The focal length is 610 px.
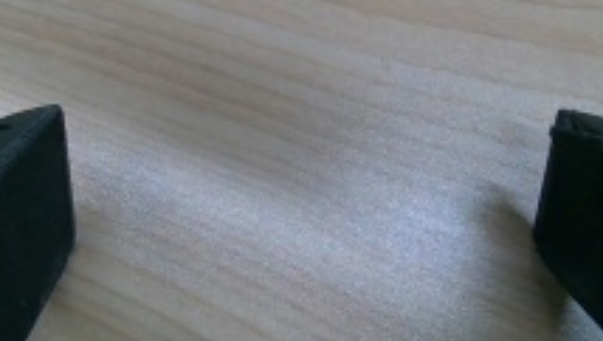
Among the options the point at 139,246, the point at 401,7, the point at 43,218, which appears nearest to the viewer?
the point at 43,218

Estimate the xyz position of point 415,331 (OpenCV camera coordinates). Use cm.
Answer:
(1.8, 2.5, 10.0)

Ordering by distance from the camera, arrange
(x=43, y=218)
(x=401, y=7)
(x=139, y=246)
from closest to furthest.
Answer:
(x=43, y=218) < (x=139, y=246) < (x=401, y=7)

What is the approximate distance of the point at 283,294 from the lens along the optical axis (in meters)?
0.100

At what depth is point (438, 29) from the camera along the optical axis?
4.85 inches

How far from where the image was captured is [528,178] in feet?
0.367

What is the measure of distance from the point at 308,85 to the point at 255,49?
0.043ft

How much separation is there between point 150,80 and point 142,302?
4.2cm

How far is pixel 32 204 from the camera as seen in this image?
7.5 cm

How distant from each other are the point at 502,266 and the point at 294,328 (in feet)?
0.119

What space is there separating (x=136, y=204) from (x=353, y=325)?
4.1cm

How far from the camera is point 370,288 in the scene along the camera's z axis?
102 millimetres

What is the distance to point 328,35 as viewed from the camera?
12.1 centimetres

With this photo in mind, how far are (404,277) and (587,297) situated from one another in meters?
0.028

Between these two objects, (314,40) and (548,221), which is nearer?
(548,221)

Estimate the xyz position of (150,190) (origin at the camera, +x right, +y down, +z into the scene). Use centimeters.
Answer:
(-2.6, 0.3, 10.5)

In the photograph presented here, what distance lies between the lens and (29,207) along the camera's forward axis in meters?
0.074

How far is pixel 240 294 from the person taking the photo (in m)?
0.100

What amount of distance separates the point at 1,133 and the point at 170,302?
1.51 inches

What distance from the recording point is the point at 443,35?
0.403 ft

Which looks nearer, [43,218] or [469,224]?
[43,218]

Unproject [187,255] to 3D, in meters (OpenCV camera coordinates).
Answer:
(-0.019, 0.014, 0.101)
